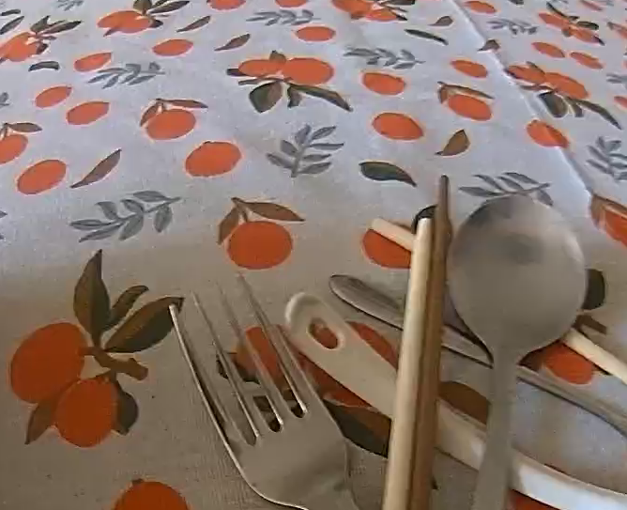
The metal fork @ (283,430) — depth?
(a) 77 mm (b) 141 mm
b
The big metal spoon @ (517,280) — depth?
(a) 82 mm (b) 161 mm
b
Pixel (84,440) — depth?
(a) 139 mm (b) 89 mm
a
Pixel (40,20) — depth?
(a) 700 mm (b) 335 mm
b
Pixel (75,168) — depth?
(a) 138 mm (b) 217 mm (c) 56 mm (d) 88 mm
b
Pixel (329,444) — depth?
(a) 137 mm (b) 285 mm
a
